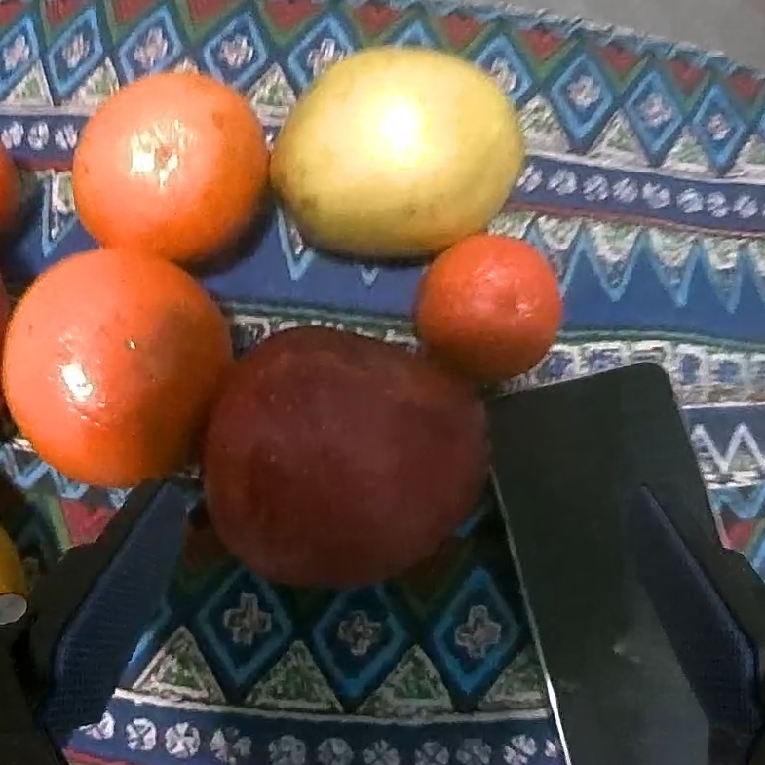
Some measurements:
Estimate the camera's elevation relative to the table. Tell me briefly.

The lens's height over the table is 18.3cm.

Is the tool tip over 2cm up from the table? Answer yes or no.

Yes

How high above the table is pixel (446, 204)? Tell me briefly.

Relative to the table, the height of pixel (446, 204) is 4.3cm.

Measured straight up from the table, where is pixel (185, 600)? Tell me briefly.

Measured up from the table, pixel (185, 600) is at 0.0cm.

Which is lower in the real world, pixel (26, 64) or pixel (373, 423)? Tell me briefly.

The one that's lower is pixel (26, 64).

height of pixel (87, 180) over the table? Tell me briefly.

Measured up from the table, pixel (87, 180) is at 4.7cm.

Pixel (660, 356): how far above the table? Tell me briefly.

Pixel (660, 356) is 0.0cm above the table.

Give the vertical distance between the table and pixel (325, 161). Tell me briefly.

Pixel (325, 161) is 5.0cm above the table.

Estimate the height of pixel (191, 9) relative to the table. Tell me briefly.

Pixel (191, 9) is 3.3cm above the table.

